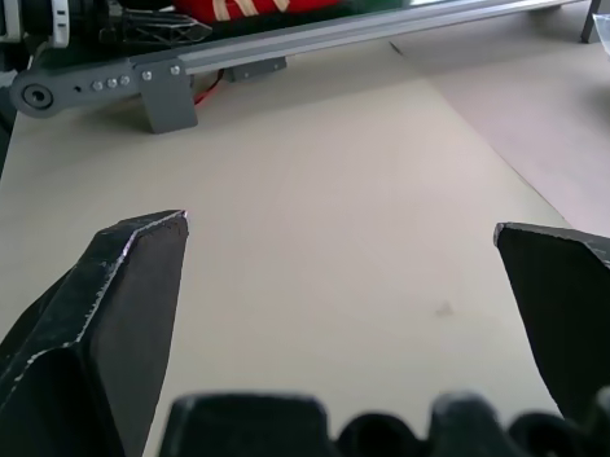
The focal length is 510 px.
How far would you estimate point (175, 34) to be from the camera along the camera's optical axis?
1.314 ft

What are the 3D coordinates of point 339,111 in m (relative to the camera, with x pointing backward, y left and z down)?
(-0.463, -0.032, -0.107)

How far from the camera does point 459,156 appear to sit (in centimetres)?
40.3

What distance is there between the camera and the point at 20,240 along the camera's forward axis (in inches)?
14.43

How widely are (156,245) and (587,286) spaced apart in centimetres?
6.7

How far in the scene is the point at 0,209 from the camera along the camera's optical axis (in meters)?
0.393

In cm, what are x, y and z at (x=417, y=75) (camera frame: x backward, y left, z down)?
(-50.2, -11.2, -15.2)

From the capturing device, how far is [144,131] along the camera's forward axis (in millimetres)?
457

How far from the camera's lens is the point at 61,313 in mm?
63

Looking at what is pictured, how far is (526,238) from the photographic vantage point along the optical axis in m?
0.092

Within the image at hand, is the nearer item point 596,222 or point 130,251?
point 130,251

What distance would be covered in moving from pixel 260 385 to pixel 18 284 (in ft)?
0.597

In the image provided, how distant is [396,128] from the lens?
0.438 m

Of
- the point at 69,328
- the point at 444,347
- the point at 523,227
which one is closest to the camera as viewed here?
the point at 69,328

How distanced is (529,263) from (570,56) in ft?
1.684

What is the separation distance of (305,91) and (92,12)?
19.7cm

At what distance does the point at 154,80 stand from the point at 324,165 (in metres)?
0.152

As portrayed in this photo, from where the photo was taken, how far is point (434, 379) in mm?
261

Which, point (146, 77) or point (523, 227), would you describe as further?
point (146, 77)

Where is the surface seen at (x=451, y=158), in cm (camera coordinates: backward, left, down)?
(-40.1, -11.6, -5.6)

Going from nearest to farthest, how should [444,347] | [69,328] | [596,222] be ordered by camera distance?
[69,328] < [444,347] < [596,222]

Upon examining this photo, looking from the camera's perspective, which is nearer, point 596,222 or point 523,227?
point 523,227

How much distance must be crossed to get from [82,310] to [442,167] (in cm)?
36.0
